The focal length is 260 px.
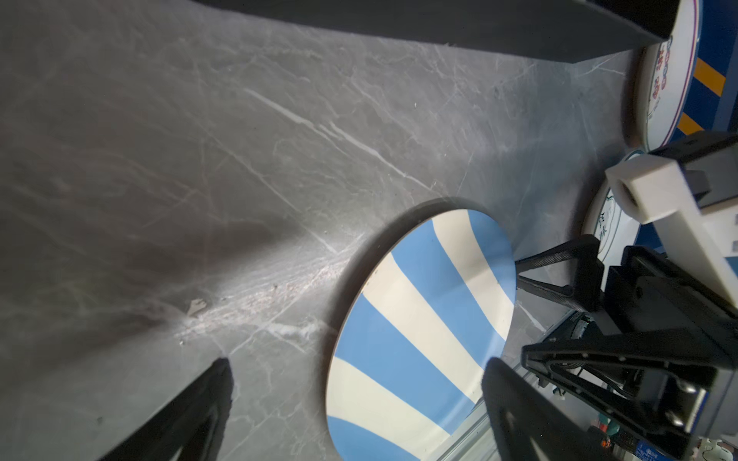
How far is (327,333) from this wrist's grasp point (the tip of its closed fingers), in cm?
6.5

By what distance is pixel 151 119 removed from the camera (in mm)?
95

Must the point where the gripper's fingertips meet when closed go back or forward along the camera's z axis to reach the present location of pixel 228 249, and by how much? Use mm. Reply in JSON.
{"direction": "forward", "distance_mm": 22}

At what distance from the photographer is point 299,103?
0.398ft

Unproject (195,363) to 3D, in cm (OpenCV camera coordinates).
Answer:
(-7.7, 5.9, 12.0)

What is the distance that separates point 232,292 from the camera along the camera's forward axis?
4.82 inches

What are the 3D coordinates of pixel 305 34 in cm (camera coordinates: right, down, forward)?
(-2.5, -8.2, 11.7)

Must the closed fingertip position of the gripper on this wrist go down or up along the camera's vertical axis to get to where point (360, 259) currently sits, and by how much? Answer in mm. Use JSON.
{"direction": "up", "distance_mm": 31}

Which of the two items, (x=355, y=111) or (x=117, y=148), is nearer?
(x=117, y=148)

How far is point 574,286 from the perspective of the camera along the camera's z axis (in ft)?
0.78

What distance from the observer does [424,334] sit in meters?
0.20

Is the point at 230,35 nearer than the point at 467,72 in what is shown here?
Yes

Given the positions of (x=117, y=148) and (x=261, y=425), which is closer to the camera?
(x=117, y=148)

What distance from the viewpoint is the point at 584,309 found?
0.24 meters

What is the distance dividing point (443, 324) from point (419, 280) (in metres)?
0.05

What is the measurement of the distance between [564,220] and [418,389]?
25.7 cm

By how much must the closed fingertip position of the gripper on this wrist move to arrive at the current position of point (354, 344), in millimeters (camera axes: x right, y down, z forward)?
(-4, 19, 68)

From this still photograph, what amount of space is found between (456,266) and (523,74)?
15.6 cm

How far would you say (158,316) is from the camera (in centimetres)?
10.8

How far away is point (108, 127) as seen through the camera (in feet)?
0.29

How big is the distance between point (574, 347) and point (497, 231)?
0.09m

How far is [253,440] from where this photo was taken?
0.14 m

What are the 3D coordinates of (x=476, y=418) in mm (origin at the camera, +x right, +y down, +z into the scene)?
(128, 199, 285)

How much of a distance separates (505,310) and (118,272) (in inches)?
11.46

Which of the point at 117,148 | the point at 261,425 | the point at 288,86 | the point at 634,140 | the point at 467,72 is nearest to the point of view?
the point at 117,148

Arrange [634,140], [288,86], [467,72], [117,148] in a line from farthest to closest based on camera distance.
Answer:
[634,140]
[467,72]
[288,86]
[117,148]

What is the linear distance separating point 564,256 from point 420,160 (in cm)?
17.2
